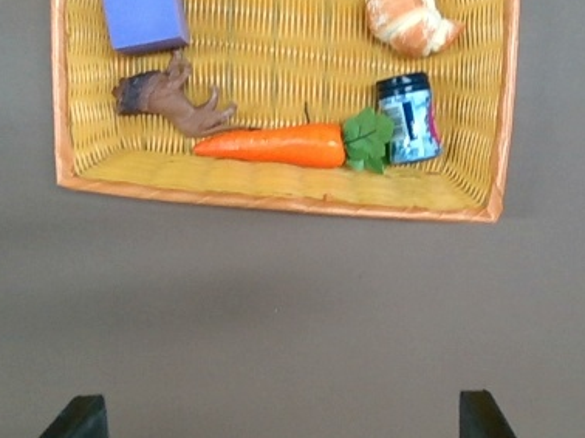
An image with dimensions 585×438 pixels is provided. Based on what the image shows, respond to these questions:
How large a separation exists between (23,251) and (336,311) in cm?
31.3

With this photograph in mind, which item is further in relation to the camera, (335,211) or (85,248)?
(85,248)

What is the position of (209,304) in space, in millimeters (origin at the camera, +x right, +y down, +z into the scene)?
(-81, 83, 602)

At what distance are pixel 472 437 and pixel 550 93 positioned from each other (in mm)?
504

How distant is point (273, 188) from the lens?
539 millimetres

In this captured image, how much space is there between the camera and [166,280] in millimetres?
601

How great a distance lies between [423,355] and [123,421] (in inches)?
12.14

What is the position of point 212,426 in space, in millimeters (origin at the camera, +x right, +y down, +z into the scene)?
(-79, 208, 619)

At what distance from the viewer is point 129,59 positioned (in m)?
0.567

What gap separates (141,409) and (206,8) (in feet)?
1.312

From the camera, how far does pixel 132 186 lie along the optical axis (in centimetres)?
53.1

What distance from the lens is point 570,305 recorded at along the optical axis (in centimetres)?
59.0

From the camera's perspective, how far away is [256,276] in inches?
23.51

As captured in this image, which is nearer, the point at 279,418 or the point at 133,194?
the point at 133,194

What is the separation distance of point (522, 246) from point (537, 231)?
2.2 cm

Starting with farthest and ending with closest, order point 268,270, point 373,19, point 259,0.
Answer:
point 268,270
point 259,0
point 373,19

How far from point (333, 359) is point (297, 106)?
10.00 inches

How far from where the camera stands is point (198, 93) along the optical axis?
0.574 m

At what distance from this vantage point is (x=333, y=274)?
0.595m

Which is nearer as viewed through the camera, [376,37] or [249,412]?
[376,37]

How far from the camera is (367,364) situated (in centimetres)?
60.6

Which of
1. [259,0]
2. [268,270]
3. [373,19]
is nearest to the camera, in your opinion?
[373,19]

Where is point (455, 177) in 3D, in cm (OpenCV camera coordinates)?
(15.7, -4.0, 56.6)
